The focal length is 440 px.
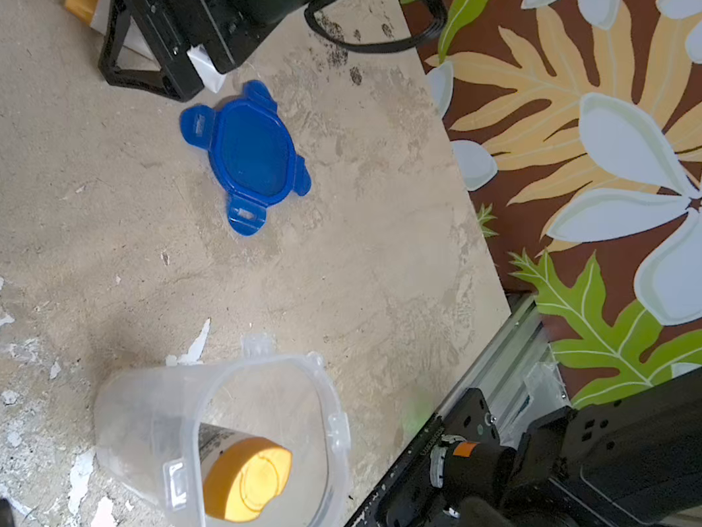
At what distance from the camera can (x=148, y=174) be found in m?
0.292

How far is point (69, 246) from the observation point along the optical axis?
243 millimetres

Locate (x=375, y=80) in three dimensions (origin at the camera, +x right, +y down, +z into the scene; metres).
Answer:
(0.020, -0.187, 0.517)

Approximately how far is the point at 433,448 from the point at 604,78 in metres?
0.413

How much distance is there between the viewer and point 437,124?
598mm

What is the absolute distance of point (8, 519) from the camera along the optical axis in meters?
0.076

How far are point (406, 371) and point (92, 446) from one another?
0.313 m

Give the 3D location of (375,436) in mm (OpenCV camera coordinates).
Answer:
(18, 149, 424)

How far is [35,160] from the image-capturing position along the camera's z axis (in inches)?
9.27

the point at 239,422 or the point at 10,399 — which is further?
the point at 239,422

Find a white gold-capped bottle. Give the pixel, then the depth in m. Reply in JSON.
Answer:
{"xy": [247, 481], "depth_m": 0.179}

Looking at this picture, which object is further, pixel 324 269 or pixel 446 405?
pixel 446 405

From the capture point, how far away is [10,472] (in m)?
0.200

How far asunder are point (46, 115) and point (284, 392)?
10.00 inches

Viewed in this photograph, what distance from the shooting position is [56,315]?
23.1cm

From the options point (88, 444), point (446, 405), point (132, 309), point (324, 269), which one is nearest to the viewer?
point (88, 444)

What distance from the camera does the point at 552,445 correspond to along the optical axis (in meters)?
0.390

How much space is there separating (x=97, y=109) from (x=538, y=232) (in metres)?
0.569
